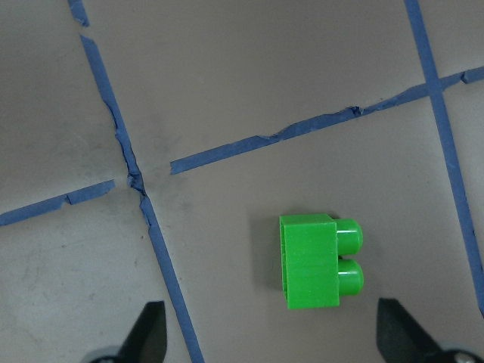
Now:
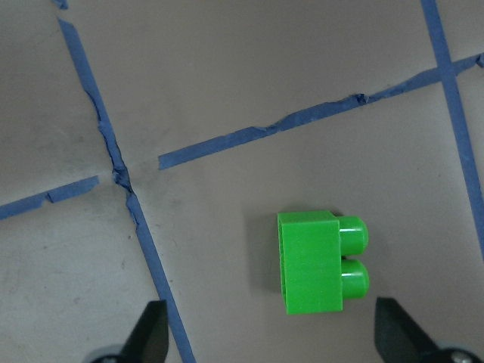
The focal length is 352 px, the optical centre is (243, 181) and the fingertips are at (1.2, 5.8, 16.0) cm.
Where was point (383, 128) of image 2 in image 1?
[377, 138]
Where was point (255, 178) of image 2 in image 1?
[259, 183]
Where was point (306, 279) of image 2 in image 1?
[306, 277]
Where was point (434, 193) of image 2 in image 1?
[423, 198]
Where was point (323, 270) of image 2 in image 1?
[322, 269]
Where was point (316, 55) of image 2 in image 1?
[316, 71]
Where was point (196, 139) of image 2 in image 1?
[205, 146]
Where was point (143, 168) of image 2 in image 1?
[156, 173]
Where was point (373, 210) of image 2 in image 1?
[367, 214]
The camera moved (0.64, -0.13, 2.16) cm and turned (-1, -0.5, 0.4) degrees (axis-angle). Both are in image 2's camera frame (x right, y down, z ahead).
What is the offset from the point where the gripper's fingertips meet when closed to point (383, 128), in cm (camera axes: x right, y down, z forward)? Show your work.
Same point in image 1: (377, 138)
Lens distortion: small
With the camera's turn undone = (377, 138) rotated by (1, 0.5, -0.4) degrees = (381, 131)
Disparity in y = 131 - 128 = 3 px, too small to triangulate
Depth by eye ≈ 24.7 cm
Right of the camera = (x - centre x) × depth / focal length = (383 - 243) × 24.7 / 352 = 9.8 cm
Down from the camera = (y - centre y) × depth / focal length = (128 - 181) × 24.7 / 352 = -3.7 cm
From the fingertips = (right, down, depth) - fingertips = (9.8, -3.7, 24.7) - (1.2, 5.8, 16.0) = (8.6, -9.5, 8.7) cm
Would the fingertips close on that exact spot? no
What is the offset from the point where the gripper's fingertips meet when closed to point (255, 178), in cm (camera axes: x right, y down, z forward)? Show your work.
Same point in image 1: (259, 183)
Lens distortion: small
With the camera's turn undone = (259, 183) rotated by (1, 0.5, -0.4) degrees = (262, 177)
Disparity in x = 262 - 255 = 7 px, too small to triangulate
Depth by eye ≈ 25.3 cm
Right of the camera = (x - centre x) × depth / focal length = (255 - 243) × 25.3 / 352 = 0.9 cm
Down from the camera = (y - centre y) × depth / focal length = (178 - 181) × 25.3 / 352 = -0.2 cm
From the fingertips = (right, down, depth) - fingertips = (0.9, -0.2, 25.3) - (1.2, 5.8, 16.0) = (-0.3, -6.0, 9.3) cm
Would the fingertips close on that exact spot? no
